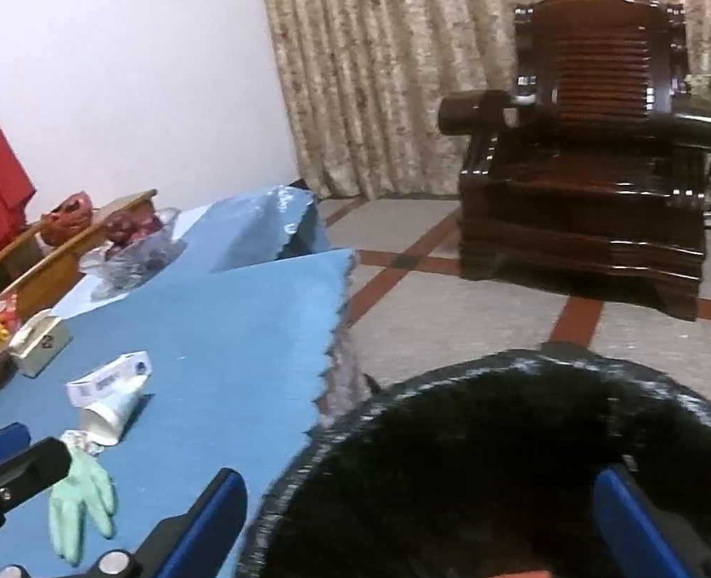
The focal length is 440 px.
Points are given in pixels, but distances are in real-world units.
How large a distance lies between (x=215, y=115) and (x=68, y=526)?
2.330 metres

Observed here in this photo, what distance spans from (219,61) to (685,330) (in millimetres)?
2530

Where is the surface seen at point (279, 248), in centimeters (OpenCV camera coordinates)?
(-19.1, -10.3, 108.2)

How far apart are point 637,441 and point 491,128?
1.187 metres

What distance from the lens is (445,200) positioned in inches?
87.88

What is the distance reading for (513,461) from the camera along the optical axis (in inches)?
12.23

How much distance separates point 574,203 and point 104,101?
203.8 centimetres

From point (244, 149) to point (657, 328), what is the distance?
226.9 cm

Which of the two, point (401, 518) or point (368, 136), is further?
point (368, 136)

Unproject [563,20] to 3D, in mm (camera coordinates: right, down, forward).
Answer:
(754, -1102, 1337)

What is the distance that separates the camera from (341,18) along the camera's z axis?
2.060m

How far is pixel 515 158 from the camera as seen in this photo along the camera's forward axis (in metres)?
1.379

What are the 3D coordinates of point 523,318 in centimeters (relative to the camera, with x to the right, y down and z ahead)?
(48.3, 8.0, 118.8)

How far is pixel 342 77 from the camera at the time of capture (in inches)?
89.15

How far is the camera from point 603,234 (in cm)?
106.5

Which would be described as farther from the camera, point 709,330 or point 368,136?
point 368,136

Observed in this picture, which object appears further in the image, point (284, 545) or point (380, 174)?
point (380, 174)

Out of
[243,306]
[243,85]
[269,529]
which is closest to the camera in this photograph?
[269,529]

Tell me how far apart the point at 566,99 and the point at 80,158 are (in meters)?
2.090

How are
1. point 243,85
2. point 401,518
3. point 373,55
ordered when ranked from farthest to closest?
point 243,85, point 373,55, point 401,518

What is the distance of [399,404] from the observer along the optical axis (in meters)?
0.306

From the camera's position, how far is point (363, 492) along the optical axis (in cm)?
29.6

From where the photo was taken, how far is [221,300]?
600 millimetres
